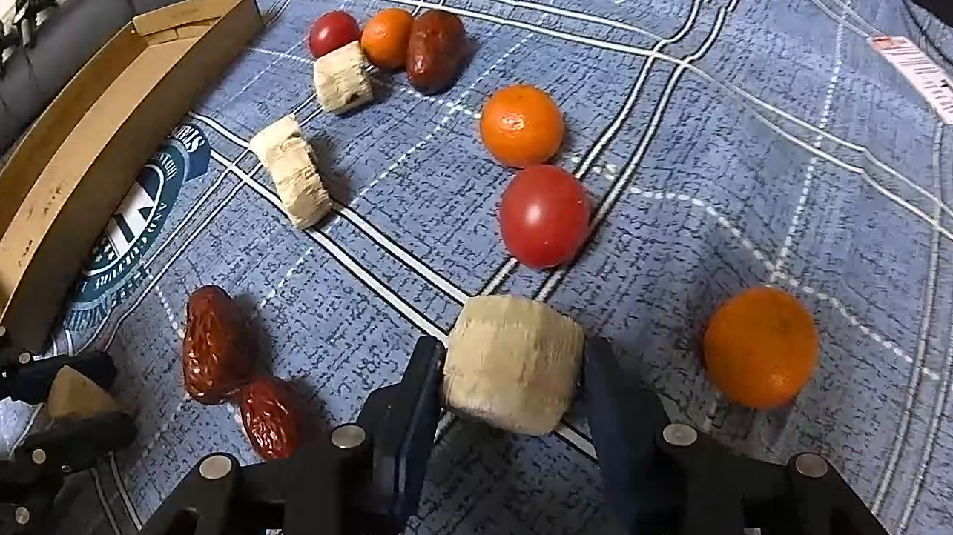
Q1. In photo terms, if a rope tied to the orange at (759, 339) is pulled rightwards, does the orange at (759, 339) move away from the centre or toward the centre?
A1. away from the centre

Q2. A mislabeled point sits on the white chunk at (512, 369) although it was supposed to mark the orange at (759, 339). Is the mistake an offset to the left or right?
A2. left

